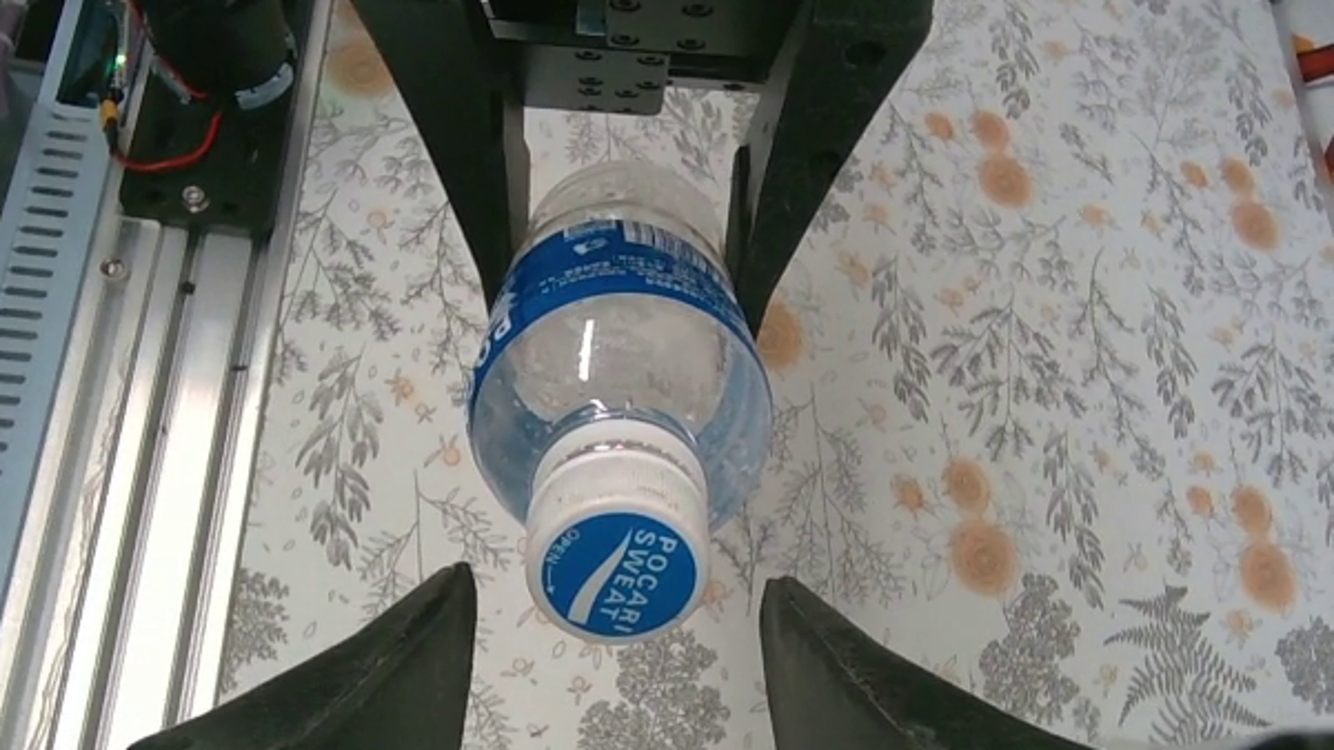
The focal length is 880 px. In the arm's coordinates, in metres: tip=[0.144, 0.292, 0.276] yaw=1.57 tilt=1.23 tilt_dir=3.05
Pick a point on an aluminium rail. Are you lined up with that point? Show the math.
Aluminium rail: pixel (116, 398)
Where the gripper would land, going straight down: (617, 594)
Gap right in the picture ≈ -0.175 m
Gap up in the picture ≈ 0.137 m
Picture right, in the arm's axes = (cos(yaw), sin(yaw)) = (cos(1.57), sin(1.57)) = (0.001, 1.000)
Picture up, in the arm's axes = (-sin(yaw), cos(yaw)) = (-1.000, 0.001)
Move = gap right · picture right + gap up · picture up = -0.175 · (0.001, 1.000) + 0.137 · (-1.000, 0.001) = (-0.137, -0.175) m
New position = tip + move = (0.144, 0.292) + (-0.137, -0.175) = (0.007, 0.117) m
Length of the move = √((-0.137)² + (-0.175)²) = 0.222 m
Lined up (within 0.02 m)? 0.222 ≥ 0.02, so no
